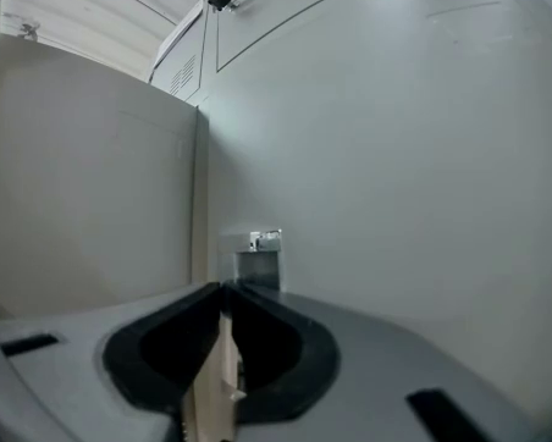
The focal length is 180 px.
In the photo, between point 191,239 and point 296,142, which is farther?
point 191,239

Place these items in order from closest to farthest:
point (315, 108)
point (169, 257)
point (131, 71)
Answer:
point (315, 108) → point (169, 257) → point (131, 71)

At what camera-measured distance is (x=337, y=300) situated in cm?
10.7

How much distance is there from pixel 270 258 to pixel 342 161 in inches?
2.90

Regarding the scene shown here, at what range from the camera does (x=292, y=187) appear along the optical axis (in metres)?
0.12

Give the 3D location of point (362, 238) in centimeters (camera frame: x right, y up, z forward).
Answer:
(4.9, -1.1, 10.6)

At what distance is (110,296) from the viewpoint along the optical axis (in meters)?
0.10

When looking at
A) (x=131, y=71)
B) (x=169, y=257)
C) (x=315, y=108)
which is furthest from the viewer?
(x=131, y=71)

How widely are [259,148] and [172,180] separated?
0.08 m

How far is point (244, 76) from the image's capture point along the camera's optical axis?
0.13 metres

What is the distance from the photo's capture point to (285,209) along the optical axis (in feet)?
0.39

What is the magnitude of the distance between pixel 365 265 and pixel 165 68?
462 millimetres

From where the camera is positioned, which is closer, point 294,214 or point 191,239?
point 294,214

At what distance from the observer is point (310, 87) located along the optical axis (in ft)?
0.37

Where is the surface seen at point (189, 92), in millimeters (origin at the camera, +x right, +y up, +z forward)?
(-101, 162, 179)

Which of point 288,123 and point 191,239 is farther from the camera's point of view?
point 191,239

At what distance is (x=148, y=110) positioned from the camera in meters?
0.12

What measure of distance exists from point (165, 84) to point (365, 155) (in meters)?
0.35

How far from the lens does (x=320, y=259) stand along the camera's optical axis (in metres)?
0.11

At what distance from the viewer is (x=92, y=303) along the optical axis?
0.09 meters

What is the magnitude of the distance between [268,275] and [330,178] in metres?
0.07

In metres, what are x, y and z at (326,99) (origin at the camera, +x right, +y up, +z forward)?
(0.038, 0.080, 0.111)

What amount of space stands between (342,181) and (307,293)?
0.07 meters
